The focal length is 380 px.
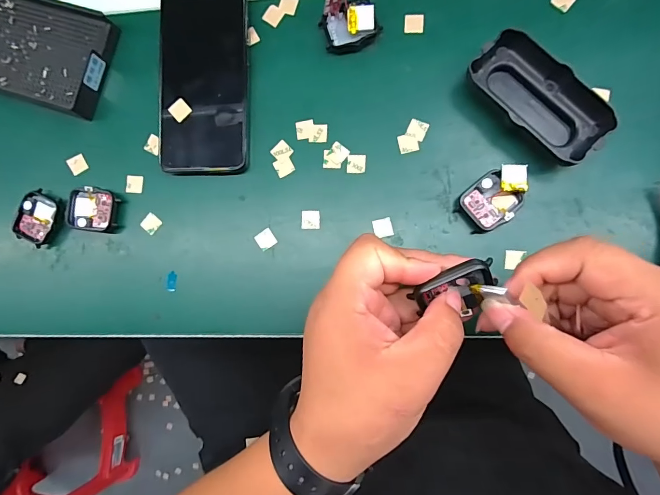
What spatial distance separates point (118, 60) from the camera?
0.354m

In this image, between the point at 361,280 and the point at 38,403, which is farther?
the point at 38,403

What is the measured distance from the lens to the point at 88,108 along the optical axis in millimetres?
342

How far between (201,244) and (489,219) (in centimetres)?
24.3

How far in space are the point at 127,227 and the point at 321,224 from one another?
0.589 ft

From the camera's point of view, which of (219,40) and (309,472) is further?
(219,40)

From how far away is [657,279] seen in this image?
0.167 meters

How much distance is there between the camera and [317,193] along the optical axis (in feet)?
1.063

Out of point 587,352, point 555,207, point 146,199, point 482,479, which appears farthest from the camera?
point 146,199

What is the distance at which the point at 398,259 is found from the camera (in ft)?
0.656

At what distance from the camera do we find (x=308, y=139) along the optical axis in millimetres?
328

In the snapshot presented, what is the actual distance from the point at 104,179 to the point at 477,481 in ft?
1.285

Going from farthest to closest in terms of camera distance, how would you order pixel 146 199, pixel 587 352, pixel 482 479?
pixel 146 199, pixel 482 479, pixel 587 352

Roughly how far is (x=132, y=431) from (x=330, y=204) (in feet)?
3.544

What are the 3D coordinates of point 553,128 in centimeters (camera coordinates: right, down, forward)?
(17.6, -9.4, 30.7)

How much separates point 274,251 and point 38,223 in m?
0.220

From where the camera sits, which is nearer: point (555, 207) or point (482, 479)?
point (482, 479)

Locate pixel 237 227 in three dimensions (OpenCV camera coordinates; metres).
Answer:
(-0.082, -0.017, 0.327)

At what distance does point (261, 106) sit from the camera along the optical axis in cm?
33.3

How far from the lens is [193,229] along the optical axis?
0.331 meters

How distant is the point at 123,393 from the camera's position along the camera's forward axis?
1011 mm

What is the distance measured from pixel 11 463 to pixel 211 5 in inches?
30.01

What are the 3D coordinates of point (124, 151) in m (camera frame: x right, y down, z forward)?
(-0.190, -0.088, 0.342)
